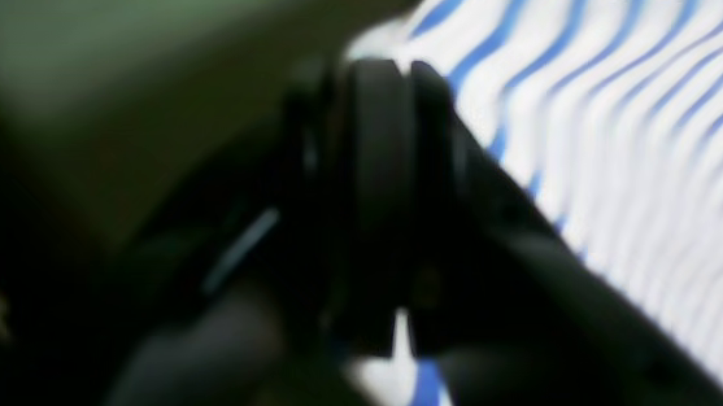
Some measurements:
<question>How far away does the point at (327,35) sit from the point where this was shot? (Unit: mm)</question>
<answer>202mm</answer>
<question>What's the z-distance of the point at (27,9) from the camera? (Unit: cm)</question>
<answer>16.2cm</answer>
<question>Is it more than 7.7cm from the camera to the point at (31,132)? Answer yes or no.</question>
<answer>yes</answer>
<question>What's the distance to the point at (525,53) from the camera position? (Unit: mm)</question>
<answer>234mm</answer>
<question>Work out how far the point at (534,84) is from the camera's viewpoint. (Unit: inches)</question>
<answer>9.4in</answer>
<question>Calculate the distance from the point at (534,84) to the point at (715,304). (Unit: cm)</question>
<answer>14.2cm</answer>
